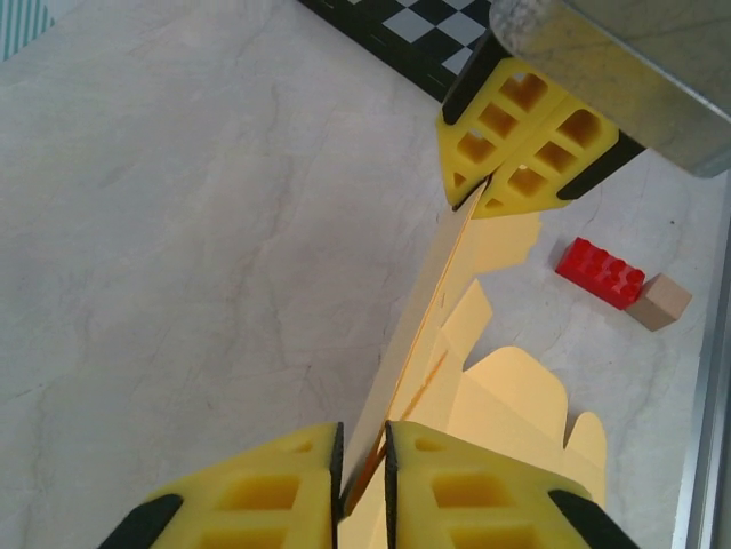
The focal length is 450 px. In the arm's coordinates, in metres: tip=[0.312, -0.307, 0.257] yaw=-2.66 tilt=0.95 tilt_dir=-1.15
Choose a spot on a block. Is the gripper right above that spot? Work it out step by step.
Block: pixel (660, 303)
Spot straight below the gripper: (332, 493)
Gap right in the picture ≈ 0.256 m
Gap up in the picture ≈ 0.133 m
Picture right, in the arm's axes = (cos(yaw), sin(yaw)) = (cos(-2.66), sin(-2.66)) = (-0.886, -0.463)
Picture up, in the arm's axes = (-sin(yaw), cos(yaw)) = (0.463, -0.886)
Move = gap right × picture right + gap up × picture up = 0.256 × (-0.886, -0.463) + 0.133 × (0.463, -0.886) = (-0.165, -0.236) m
New position = tip + move = (0.312, -0.307) + (-0.165, -0.236) = (0.147, -0.543) m
Length of the move = √((-0.165)² + (-0.236)²) = 0.288 m
Lined up (within 0.02 m)? 0.288 ≥ 0.02, so no
